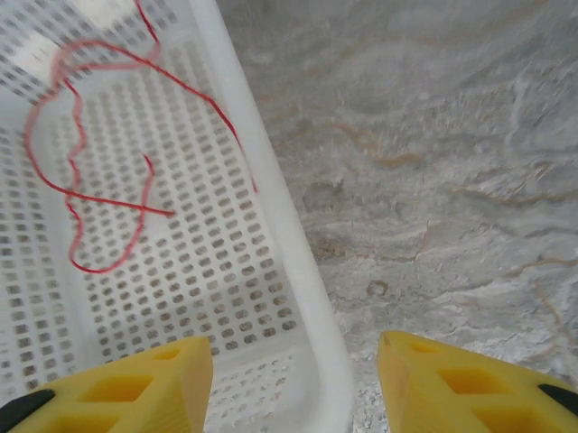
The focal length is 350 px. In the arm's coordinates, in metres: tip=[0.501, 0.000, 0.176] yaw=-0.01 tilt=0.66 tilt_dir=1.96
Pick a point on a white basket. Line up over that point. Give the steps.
White basket: pixel (223, 271)
Where the gripper would land: (333, 320)
Offset right in the picture: about -0.101 m
Offset up in the picture: about 0.023 m
Picture right, in the arm's axes = (cos(yaw), sin(yaw)) = (cos(-0.01), sin(-0.01)) = (1.000, -0.010)
Picture up, in the arm's axes = (-sin(yaw), cos(yaw)) = (0.010, 1.000)
Move = offset right * picture right + offset up * picture up = -0.101 * (1.000, -0.010) + 0.023 * (0.010, 1.000) = (-0.101, 0.024) m
Target = tip + move = (0.501, 0.000) + (-0.101, 0.024) = (0.400, 0.024) m
Distance to move = sqrt((-0.101)^2 + 0.024^2) = 0.104 m
Lined up to begin with (within 0.02 m)? 0.104 >= 0.02, so no
